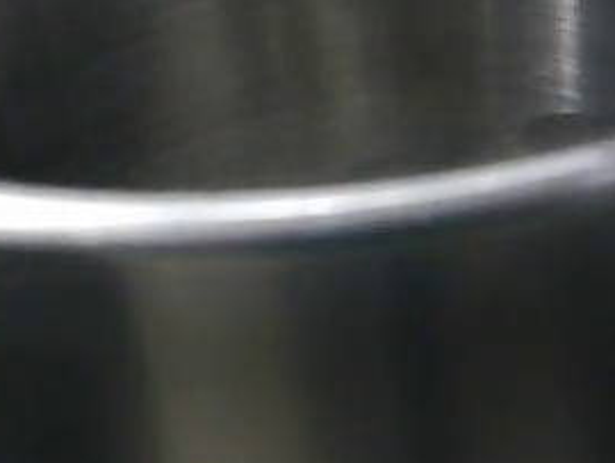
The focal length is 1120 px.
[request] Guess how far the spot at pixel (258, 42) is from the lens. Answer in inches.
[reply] 5.5
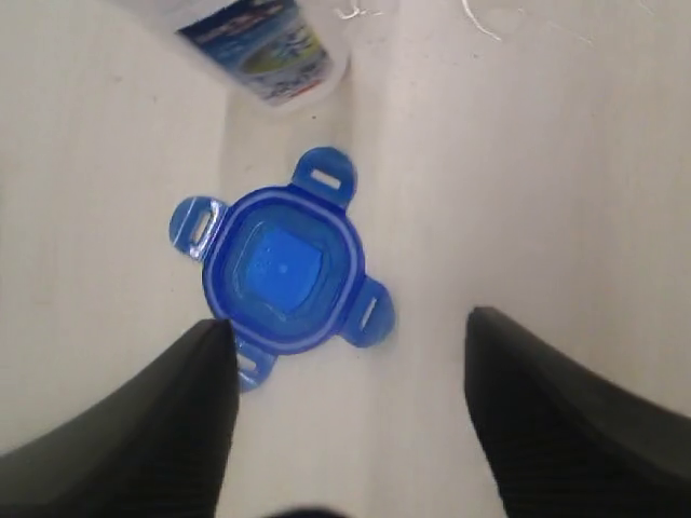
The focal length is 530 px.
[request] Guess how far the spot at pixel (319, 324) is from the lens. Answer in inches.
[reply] 10.7
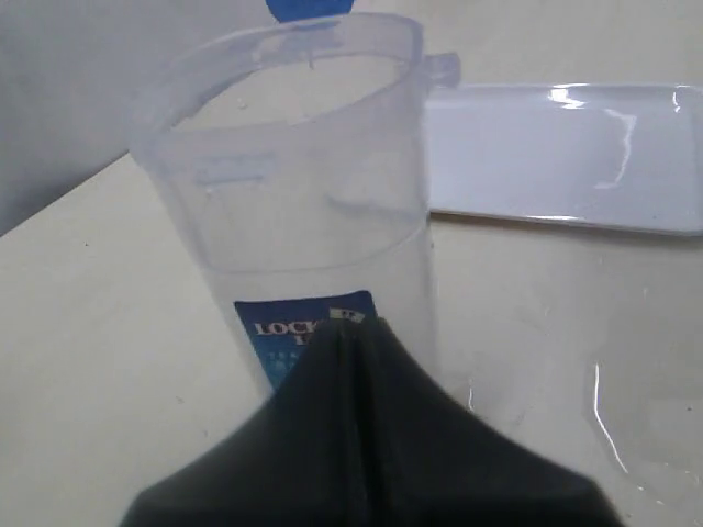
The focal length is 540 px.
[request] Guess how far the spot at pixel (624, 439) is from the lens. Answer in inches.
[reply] 8.5
